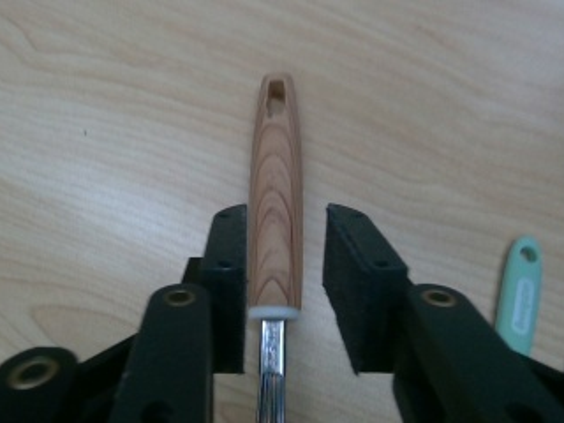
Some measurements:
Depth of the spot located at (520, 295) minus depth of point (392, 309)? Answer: 9.2cm
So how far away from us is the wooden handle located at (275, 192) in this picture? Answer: 16.2cm
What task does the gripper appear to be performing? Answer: Grasping a utensil by its handle
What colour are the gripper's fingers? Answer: Black
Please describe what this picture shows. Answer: A black two-fingered gripper is positioned around the wood-patterned handle of a metal utensil on a light wooden surface, with a mint-green handle visible at the right.
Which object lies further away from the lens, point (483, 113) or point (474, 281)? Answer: point (483, 113)
